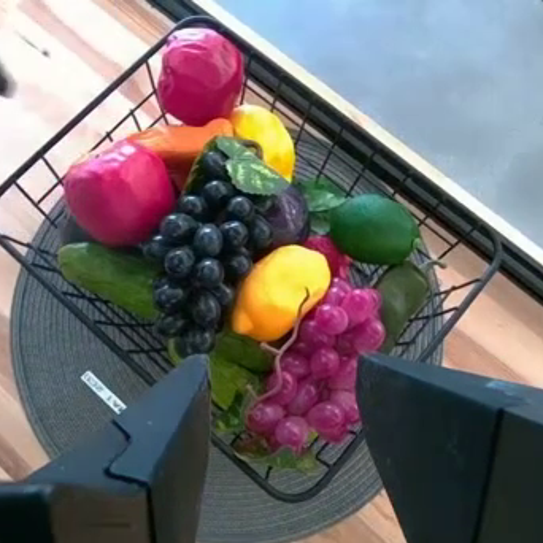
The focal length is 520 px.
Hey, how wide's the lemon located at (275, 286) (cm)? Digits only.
4.2
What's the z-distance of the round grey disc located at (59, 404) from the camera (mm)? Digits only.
426
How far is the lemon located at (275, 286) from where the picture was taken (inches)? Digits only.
12.1
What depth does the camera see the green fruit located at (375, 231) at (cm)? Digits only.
35.4
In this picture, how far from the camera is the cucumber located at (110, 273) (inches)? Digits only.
13.3
